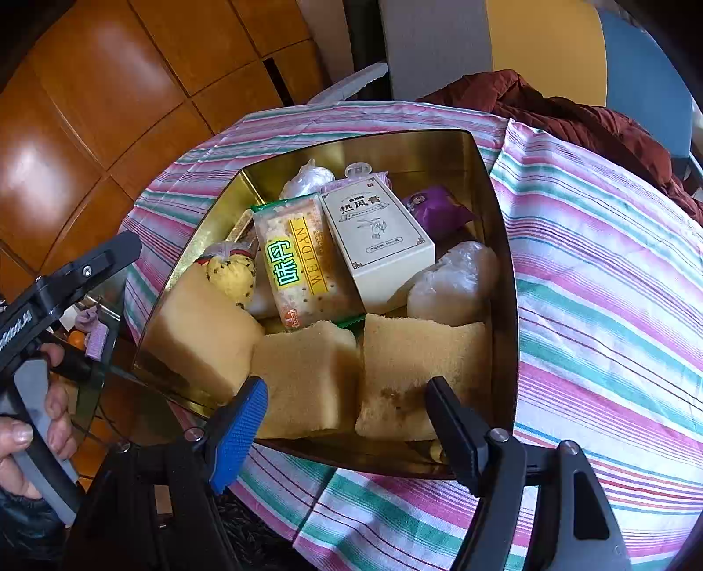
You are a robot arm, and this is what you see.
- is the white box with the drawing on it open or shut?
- shut
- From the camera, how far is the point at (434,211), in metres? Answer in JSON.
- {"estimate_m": 0.189}
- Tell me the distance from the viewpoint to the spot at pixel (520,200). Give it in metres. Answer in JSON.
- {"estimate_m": 0.216}
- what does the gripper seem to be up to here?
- picking up or placing a spongy block
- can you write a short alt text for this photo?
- a hand-held gripper reaches toward a container of assorted items on a striped tablecloth.
